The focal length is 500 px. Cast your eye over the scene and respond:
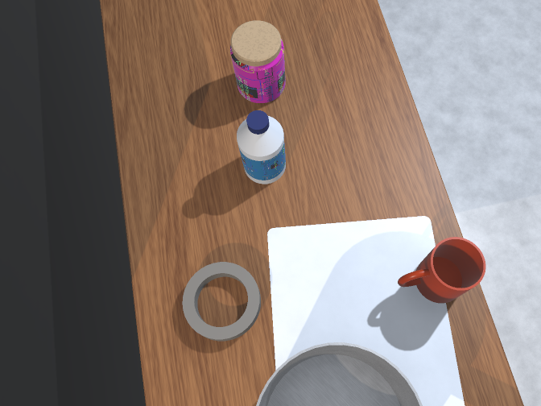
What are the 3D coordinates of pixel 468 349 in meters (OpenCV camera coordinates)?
(0.279, 0.205, 0.694)

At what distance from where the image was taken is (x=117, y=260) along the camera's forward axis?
4.758 feet

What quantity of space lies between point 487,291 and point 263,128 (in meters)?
1.154

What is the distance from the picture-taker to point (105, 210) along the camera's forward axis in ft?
4.729

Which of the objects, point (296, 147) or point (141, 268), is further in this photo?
point (296, 147)

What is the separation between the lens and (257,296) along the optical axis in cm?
71.5

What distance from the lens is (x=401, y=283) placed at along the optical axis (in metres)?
0.673

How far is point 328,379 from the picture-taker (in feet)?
2.258

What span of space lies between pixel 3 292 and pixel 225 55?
0.535m

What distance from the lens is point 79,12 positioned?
1626mm

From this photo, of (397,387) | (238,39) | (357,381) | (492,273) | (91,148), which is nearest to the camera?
(397,387)

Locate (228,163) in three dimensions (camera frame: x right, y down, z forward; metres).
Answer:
(-0.068, -0.063, 0.818)

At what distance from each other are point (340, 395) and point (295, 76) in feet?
1.704

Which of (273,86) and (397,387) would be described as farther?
(273,86)

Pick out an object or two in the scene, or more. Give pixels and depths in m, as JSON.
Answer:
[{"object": "mug", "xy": [450, 267], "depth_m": 0.732}, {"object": "jar", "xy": [258, 61], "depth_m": 0.747}, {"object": "bottle", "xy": [262, 147], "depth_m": 0.702}]

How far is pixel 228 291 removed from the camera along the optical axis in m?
0.745

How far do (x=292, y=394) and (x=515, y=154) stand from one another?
1357 millimetres

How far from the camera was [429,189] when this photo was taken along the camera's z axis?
782 millimetres
